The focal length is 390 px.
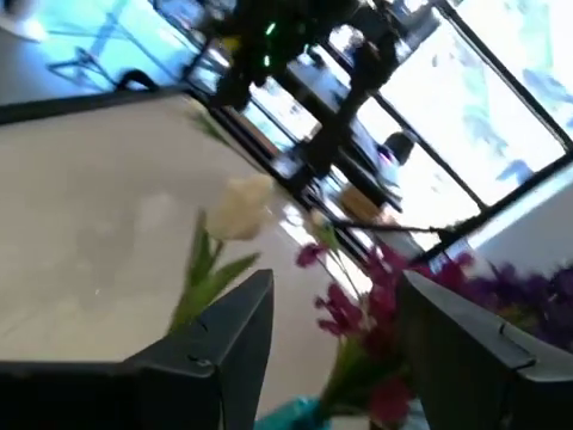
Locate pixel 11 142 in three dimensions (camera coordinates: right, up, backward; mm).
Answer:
(-373, 98, -523)

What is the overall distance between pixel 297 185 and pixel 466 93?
2.692 m

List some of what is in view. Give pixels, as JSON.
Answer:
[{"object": "purple blooms", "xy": [383, 298]}]

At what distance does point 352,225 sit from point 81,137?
2.231 feet

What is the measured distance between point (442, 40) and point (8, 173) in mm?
3263

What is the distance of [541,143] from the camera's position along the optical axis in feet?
10.105

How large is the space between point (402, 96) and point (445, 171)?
759 millimetres

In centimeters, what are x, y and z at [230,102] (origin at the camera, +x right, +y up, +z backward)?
(-8.4, 17.0, -58.4)

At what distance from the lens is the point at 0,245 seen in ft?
1.423

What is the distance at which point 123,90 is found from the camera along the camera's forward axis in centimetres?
77.2

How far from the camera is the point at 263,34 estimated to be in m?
0.504

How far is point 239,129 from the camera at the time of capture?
1.017 m

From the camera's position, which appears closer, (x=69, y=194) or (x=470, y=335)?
(x=470, y=335)

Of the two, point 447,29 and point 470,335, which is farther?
point 447,29

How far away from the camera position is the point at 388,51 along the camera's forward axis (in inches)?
26.53

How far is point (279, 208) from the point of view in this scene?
0.931m

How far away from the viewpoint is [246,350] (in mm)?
72

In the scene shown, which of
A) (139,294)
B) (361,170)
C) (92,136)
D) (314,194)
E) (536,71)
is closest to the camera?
(139,294)
